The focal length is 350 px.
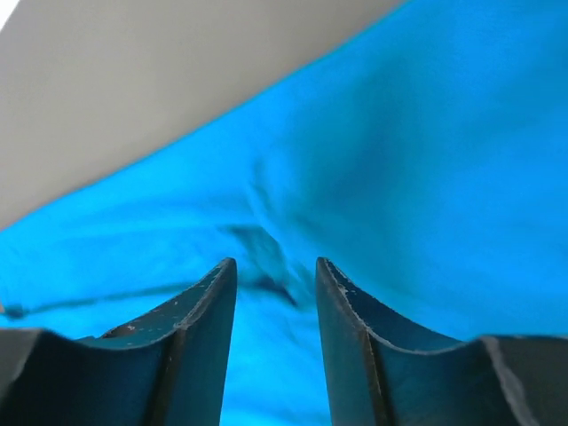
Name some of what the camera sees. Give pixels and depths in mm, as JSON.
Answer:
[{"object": "teal cloth", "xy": [399, 178], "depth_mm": 158}]

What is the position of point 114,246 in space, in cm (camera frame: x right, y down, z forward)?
(-13.3, 2.4, 27.0)

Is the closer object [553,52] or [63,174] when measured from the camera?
[553,52]

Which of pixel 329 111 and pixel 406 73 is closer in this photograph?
pixel 406 73

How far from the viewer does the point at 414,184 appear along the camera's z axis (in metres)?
0.155

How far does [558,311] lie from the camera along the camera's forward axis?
0.438ft

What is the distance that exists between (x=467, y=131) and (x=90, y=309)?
1.047 ft

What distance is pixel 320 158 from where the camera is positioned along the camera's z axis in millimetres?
175

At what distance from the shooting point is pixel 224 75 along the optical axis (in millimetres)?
198

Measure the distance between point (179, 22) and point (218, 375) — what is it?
19.7 cm

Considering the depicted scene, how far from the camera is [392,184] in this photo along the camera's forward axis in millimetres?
160

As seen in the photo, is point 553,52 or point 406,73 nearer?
point 553,52

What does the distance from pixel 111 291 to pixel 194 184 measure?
14.0 centimetres

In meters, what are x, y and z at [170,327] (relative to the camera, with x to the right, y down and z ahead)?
(-0.025, 0.024, 0.076)

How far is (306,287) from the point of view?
0.635 feet

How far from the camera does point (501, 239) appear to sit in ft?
0.469

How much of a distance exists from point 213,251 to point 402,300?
11.6 cm

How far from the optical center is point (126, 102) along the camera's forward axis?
0.239m
